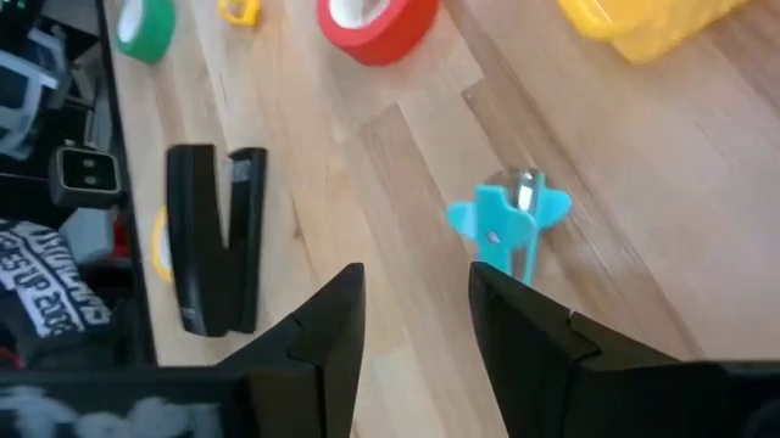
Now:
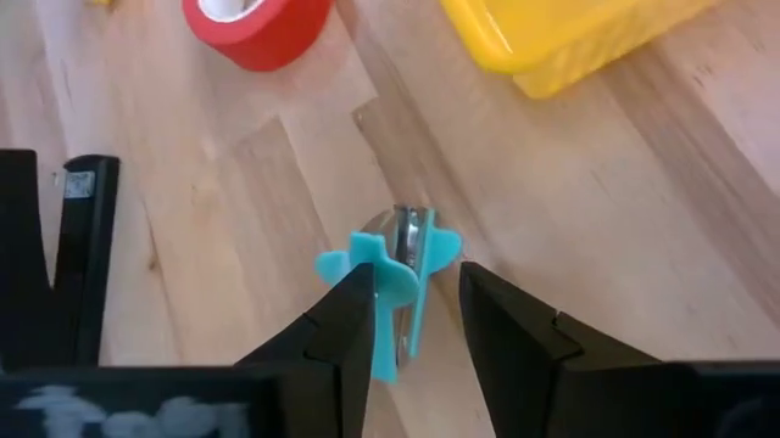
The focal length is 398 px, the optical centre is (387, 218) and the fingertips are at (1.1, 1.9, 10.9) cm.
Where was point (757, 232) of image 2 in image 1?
out of view
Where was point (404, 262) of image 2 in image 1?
[521, 211]
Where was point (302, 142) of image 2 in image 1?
[418, 122]
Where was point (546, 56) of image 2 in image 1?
[645, 19]
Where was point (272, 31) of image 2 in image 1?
[391, 30]
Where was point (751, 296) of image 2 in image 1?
out of view
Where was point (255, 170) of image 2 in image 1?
[378, 149]
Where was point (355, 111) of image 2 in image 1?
[464, 92]
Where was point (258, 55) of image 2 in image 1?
[378, 52]
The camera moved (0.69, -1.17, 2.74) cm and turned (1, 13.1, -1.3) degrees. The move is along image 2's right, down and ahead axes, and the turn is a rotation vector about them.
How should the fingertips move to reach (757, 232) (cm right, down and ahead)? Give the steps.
Match in image 1: out of view, so can't triangulate
Estimated depth: about 10.8 cm
Right of the camera: about 10.2 cm
Down from the camera: about 0.4 cm
Offset = (right, down, depth) - fingertips = (10.2, 0.4, 10.8) - (1.1, 1.9, 10.9) = (9.1, -1.5, -0.1) cm
Would the fingertips close on that exact spot? no
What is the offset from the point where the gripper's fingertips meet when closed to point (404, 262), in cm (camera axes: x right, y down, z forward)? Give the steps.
Match in image 1: (521, 211)
Lens distortion: small
Without the rotation = (521, 211) rotated by (-1, -13.1, 1.3) degrees = (425, 220)
Parallax in y = 220 - 262 = -42 px
Pixels from centre = 220 - 218 = 2 px
Depth = (focal length * move down - pixels from centre * move ahead) / parallax = (398 * (-1.17) - 2 * 2.74) / (-42) = (-465.66 - 5.48) / (-42) = -471.14 / (-42) = 11.2 cm
Right of the camera = (x - centre x) * depth / focal length = (404 - 387) * 11.2 / 398 = 0.5 cm
Down from the camera = (y - centre y) * depth / focal length = (262 - 218) * 11.2 / 398 = 1.2 cm
Offset = (right, down, depth) - fingertips = (0.5, 1.2, 11.2) - (1.1, 1.9, 10.9) = (-0.6, -0.7, 0.3) cm
Would the fingertips close on that exact spot? yes
